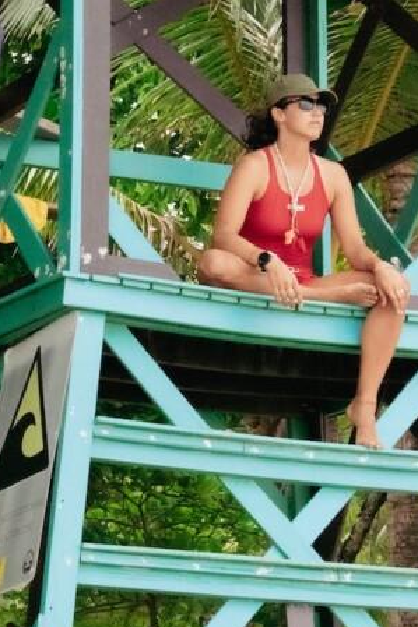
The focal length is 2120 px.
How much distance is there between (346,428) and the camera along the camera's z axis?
62.2ft

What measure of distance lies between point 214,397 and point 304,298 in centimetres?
186

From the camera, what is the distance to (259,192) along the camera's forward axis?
9675 millimetres

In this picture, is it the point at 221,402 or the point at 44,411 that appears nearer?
the point at 44,411

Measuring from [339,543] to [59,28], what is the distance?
3.39 m

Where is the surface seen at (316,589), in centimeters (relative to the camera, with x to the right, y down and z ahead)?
(45, 116, 881)

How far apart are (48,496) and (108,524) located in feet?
34.0

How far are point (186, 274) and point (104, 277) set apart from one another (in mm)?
6509

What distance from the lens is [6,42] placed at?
1535cm

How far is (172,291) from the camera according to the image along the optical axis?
8.92 metres

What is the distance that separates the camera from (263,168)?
31.7 feet

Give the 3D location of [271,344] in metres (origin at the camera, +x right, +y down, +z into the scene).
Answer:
(0.28, 0.13, 9.26)

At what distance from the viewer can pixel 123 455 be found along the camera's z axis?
864 centimetres

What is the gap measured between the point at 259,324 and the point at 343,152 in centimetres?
623

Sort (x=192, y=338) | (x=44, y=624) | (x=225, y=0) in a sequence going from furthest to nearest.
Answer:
(x=225, y=0), (x=192, y=338), (x=44, y=624)

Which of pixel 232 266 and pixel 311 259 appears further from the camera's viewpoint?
pixel 311 259

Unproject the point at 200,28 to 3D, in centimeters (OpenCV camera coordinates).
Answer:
(-6, -198, 1477)

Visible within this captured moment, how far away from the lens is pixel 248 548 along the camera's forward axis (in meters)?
19.7

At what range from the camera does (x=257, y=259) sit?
9212mm

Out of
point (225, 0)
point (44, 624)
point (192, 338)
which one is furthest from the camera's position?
point (225, 0)

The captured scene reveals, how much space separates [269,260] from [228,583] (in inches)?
56.0

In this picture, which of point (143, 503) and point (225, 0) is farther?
point (143, 503)

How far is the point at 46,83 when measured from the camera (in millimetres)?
9172
